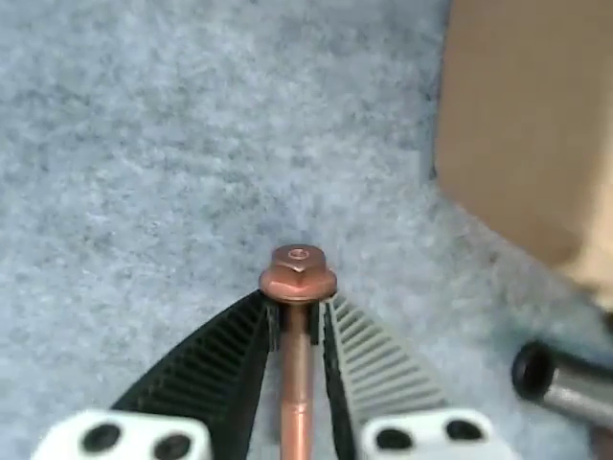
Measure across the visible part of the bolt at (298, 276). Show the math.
Real size ≈ 1.6 cm
Opposite edges: (298, 244), (298, 303)
Size in the image = 303 - 244 = 59 px
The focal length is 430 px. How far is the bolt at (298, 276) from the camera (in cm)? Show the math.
Distance = focal length * real size / size in the image = 430 * 1.6 / 59 = 11.7 cm
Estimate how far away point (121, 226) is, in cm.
12.2
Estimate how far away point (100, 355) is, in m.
0.14
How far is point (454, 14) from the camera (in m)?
0.10
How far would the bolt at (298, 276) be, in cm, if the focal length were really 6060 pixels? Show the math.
Distance = focal length * real size / size in the image = 6060 * 1.6 / 59 = 164.3 cm
